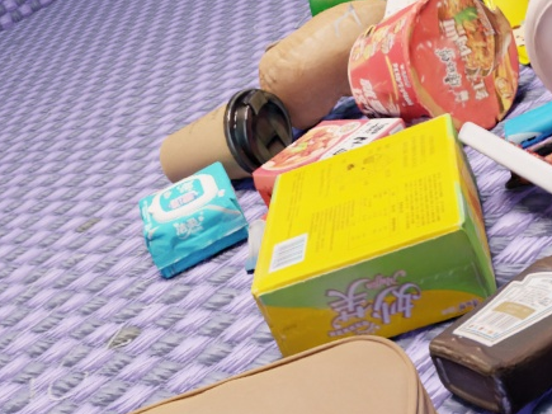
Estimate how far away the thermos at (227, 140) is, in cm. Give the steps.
Opposite edges: (169, 180), (285, 107)
True size across the view: about 14.1 cm
Apparent size = sqrt((285 - 169)^2 + (180 - 107)^2) = 137 px
Focal length: about 1160 px
Distance from the camera = focal length * true size / apparent size = 1160 * 14.1 / 137 = 119.4 cm
